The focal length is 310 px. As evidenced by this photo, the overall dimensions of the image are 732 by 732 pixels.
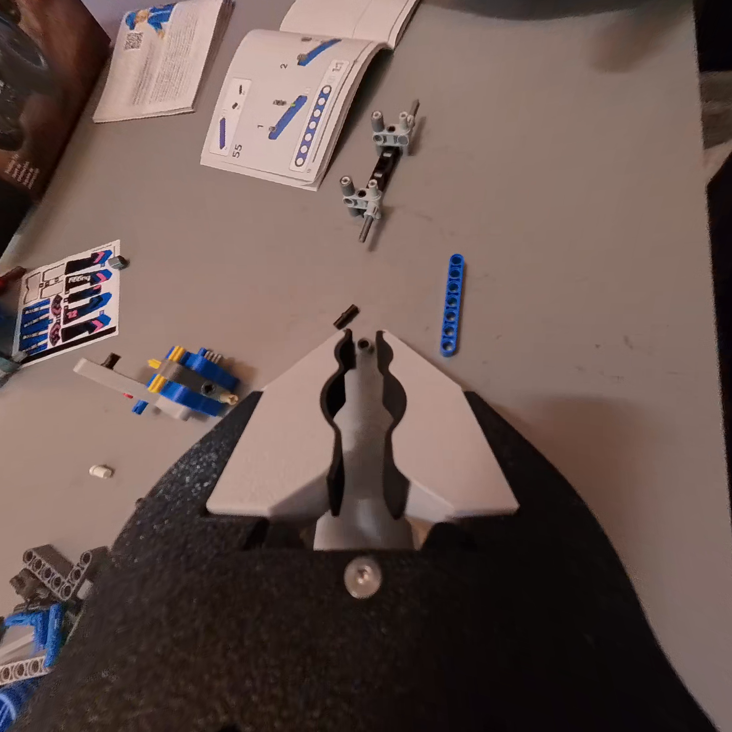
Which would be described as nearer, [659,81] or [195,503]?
[195,503]

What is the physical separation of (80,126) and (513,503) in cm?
43.1

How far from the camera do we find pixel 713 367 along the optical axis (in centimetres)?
13.3

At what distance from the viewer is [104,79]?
289mm

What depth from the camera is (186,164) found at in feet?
0.770

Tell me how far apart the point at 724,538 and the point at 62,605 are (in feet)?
0.956

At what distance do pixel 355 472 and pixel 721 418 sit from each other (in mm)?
158

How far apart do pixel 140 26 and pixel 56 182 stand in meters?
0.166

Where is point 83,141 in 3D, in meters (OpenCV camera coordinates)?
(-0.246, -0.196, 0.267)

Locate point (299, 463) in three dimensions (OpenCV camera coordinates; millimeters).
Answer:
(-16, 23, 73)

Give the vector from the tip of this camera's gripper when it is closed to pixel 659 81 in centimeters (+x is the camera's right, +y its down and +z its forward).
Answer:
(16.9, -14.9, 2.4)

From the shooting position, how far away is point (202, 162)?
0.231 m

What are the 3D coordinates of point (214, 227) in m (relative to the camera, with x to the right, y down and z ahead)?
(-0.104, -0.095, 0.211)

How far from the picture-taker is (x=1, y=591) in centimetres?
16.5

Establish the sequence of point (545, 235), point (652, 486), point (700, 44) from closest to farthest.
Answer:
point (652, 486)
point (545, 235)
point (700, 44)

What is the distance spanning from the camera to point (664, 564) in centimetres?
11.8

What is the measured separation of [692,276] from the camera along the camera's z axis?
0.145 m

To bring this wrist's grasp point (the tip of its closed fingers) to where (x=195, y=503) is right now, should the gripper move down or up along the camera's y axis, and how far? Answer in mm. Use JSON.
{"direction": "down", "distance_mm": 43}

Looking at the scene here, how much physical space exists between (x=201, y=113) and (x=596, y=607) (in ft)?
1.170

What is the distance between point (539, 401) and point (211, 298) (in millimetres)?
195

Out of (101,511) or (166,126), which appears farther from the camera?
(166,126)

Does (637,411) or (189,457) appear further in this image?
(637,411)

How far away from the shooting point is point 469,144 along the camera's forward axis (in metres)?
0.190

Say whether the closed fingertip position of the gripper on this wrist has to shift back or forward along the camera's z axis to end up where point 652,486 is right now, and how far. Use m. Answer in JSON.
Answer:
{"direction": "back", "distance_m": 0.027}

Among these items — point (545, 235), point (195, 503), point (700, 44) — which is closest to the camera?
point (195, 503)

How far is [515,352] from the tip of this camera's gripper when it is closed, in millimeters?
74

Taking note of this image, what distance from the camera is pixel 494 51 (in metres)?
0.207
